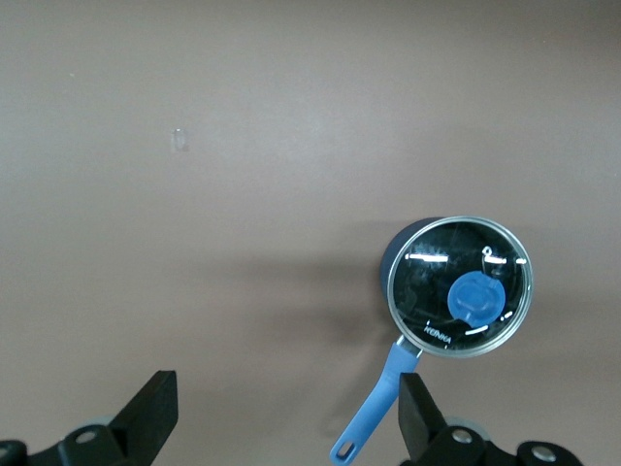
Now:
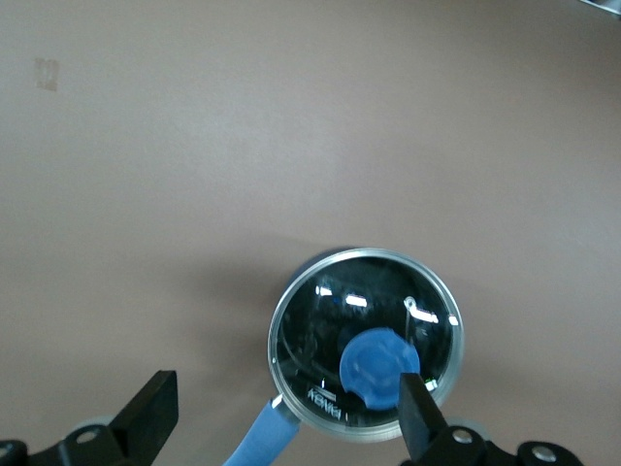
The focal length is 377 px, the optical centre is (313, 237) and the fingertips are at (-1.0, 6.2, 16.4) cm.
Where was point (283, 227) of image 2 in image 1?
[372, 214]
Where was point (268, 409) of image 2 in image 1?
[394, 347]
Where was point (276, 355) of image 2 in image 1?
[395, 306]
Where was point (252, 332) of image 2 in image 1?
[364, 297]
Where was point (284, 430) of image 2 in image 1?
[411, 359]
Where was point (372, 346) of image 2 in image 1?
[468, 285]
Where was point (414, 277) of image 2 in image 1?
[483, 231]
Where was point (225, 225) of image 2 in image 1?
[328, 222]
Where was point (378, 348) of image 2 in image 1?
[472, 285]
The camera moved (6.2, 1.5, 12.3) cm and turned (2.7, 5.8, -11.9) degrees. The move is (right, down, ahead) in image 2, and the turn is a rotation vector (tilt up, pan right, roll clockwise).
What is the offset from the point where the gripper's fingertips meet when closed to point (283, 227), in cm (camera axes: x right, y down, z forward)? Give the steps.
In image 1: (372, 214)
Lens distortion: small
Without the rotation = (372, 214) rotated by (-2.7, -5.8, 11.9) degrees = (335, 240)
Shift in x = 335 - 283 = 52 px
Pixels from centre = 335 - 313 = 22 px
Depth = (focal length * move right - pixels from centre * move ahead) / shift = (377 * 6.2 - 22 * 12.3) / 52 = (2337.4 - 270.6) / 52 = 2066.8 / 52 = 39.7 cm
Right of the camera = (x - centre x) * depth / focal length = (283 - 313) * 39.7 / 377 = -3.2 cm
Down from the camera = (y - centre y) * depth / focal length = (227 - 237) * 39.7 / 377 = -1.1 cm
Offset = (right, down, depth) - fingertips = (-3.2, -1.1, 39.7) - (-1.0, 6.2, 16.4) = (-2.2, -7.3, 23.3) cm
Between the fingers? no
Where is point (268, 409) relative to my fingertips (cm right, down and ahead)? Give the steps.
In image 1: (394, 347)
Lens distortion: small
Without the rotation = (394, 347) rotated by (-2.7, -5.8, 11.9) degrees = (330, 375)
Shift in x = 330 - 268 = 62 px
Pixels from centre = 330 - 313 = 17 px
Depth = (focal length * move right - pixels from centre * move ahead) / shift = (377 * 6.2 - 17 * 12.3) / 62 = (2337.4 - 209.1) / 62 = 2128.3 / 62 = 34.3 cm
Right of the camera = (x - centre x) * depth / focal length = (268 - 313) * 34.3 / 377 = -4.1 cm
Down from the camera = (y - centre y) * depth / focal length = (409 - 237) * 34.3 / 377 = 15.6 cm
Offset = (right, down, depth) - fingertips = (-4.1, 15.6, 34.3) - (-1.0, 6.2, 16.4) = (-3.1, 9.4, 17.9) cm
Between the fingers? no
